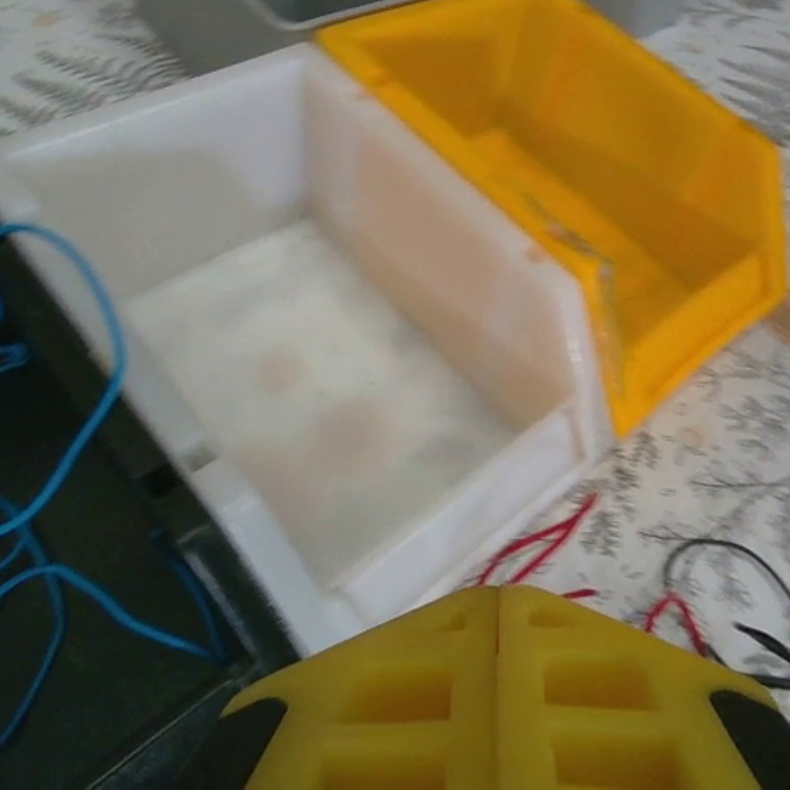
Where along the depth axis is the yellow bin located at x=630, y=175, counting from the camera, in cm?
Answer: Maybe 31.5 centimetres.
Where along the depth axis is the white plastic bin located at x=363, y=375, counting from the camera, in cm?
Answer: Maybe 26.6 centimetres.
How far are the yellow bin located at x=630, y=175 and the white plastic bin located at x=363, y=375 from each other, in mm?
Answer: Around 156 millimetres, point to point.
